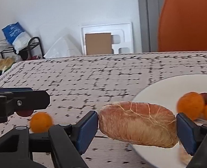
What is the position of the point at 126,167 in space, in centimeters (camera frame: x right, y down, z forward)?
(2.4, 10.1, 22.6)

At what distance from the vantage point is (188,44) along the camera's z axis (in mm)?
669

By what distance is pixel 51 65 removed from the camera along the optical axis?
548 millimetres

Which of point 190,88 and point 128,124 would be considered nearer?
point 128,124

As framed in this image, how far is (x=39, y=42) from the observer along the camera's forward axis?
6.297 feet

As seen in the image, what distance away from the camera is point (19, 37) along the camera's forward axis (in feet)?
5.945

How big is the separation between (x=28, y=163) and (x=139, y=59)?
446 millimetres

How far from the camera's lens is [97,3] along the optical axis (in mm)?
1652

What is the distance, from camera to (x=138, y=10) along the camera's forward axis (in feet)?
5.243

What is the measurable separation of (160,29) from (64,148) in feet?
2.120

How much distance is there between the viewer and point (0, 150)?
2.99 inches

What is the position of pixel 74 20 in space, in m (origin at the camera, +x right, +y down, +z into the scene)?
(-0.284, -0.576, 1.780)

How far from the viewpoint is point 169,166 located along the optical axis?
19.7cm

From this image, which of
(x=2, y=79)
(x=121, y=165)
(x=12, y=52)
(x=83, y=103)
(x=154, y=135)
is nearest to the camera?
(x=154, y=135)

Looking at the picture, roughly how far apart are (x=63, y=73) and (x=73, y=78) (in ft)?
0.164

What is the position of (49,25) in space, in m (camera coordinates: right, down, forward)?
(-0.539, -0.552, 1.865)

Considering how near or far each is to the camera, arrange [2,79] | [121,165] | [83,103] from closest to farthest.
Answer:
[121,165] < [83,103] < [2,79]

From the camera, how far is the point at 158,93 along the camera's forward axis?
0.302 metres

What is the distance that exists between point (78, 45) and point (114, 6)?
0.502 metres

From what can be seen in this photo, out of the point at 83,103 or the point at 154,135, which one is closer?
the point at 154,135

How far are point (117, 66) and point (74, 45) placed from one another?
4.533ft

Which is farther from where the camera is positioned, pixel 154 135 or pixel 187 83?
pixel 187 83

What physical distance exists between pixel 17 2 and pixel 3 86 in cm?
170.0
